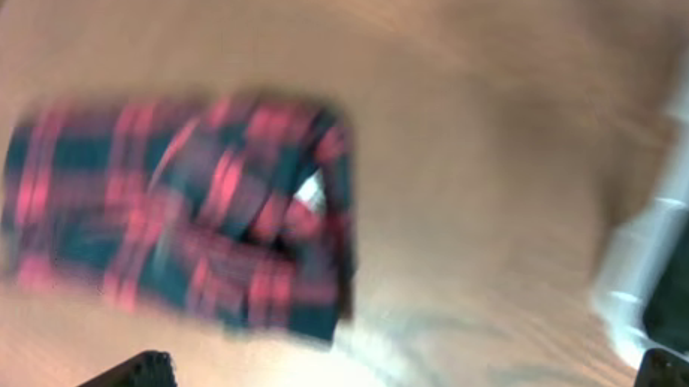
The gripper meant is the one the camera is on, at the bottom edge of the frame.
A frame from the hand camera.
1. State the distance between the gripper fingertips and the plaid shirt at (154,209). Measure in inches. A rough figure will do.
Estimated at 14 in.
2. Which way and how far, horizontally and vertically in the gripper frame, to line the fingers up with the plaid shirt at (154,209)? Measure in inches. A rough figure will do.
Shift 8 in left and 4 in down.
